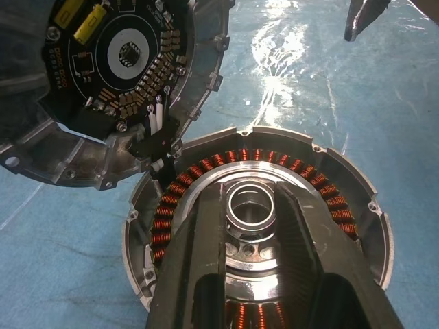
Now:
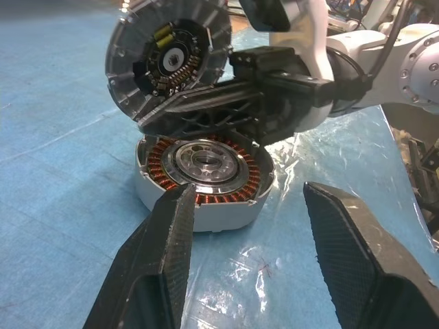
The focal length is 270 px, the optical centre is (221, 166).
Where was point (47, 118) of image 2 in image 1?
out of view
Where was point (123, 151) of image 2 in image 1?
[87, 233]
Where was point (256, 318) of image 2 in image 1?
out of view
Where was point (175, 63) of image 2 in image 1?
moved
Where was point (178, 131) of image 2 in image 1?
moved
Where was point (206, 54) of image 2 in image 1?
moved
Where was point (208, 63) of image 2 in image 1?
moved
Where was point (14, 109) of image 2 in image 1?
out of view
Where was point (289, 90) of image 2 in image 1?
moved
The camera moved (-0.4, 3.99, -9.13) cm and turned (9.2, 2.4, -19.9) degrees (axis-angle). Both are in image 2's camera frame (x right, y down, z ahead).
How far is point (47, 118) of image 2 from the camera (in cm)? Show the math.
Same point in image 1: out of view, so can't triangulate
Depth ≈ 23.2 cm
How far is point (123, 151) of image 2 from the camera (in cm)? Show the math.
Same point in image 1: (87, 233)
Lens distortion: small
Without the rotation = (87, 233) rotated by (-9.2, -2.4, 19.9) degrees = (43, 226)
Disparity in x = 43 - 123 = -80 px
Pixels from centre = 43 - 221 = -178 px
Depth = (focal length · move right - pixels from centre · move ahead) / disparity = (270 · (-0.4) - (-178) · (-9.13)) / (-80) = (-108 - 1625.14) / (-80) = -1733.14 / (-80) = 21.7 cm
